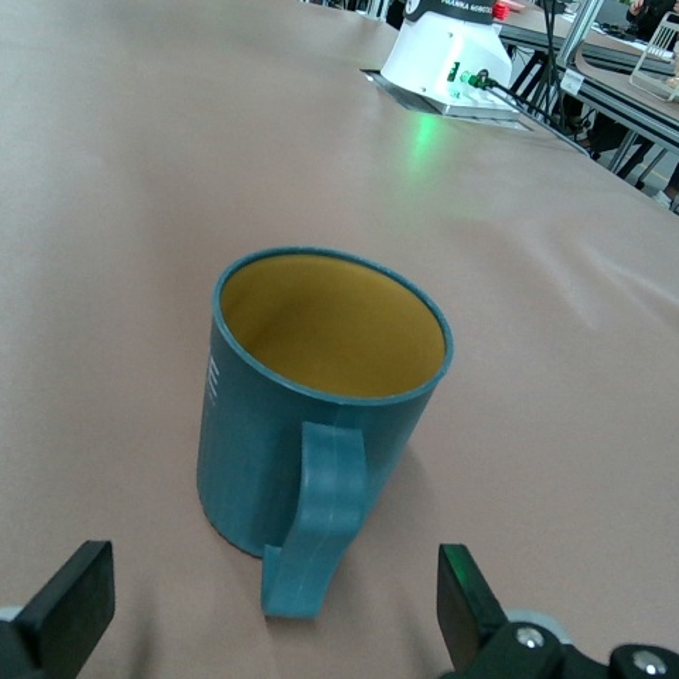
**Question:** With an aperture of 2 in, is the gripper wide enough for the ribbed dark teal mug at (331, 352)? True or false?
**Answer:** False

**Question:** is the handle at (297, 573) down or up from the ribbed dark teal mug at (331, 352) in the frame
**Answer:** down

